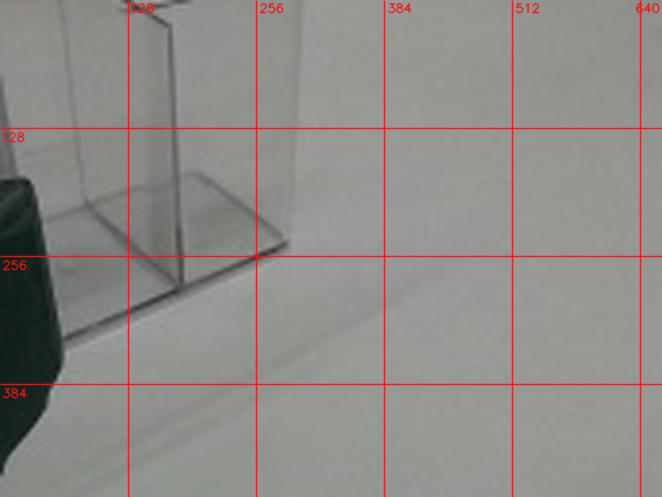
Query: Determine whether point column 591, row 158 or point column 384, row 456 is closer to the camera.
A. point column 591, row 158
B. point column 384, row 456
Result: B. point column 384, row 456
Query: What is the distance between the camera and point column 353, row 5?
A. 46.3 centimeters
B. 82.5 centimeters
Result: A. 46.3 centimeters
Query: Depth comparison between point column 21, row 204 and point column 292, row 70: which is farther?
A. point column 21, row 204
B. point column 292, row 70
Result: B. point column 292, row 70
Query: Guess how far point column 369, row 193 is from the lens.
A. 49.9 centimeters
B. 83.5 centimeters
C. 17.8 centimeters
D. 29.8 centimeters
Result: D. 29.8 centimeters
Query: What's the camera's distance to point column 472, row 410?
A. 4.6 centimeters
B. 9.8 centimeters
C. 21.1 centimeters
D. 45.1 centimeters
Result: C. 21.1 centimeters
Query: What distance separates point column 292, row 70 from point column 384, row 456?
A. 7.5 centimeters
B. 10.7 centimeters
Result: B. 10.7 centimeters
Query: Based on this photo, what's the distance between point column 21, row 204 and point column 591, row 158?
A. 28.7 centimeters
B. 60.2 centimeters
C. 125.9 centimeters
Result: A. 28.7 centimeters
